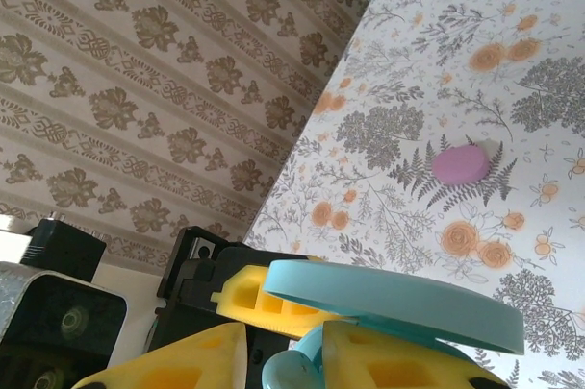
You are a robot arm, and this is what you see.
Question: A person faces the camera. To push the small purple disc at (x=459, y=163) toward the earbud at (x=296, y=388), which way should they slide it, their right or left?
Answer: Right

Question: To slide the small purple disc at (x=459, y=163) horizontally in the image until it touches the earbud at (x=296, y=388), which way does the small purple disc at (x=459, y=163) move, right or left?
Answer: Left

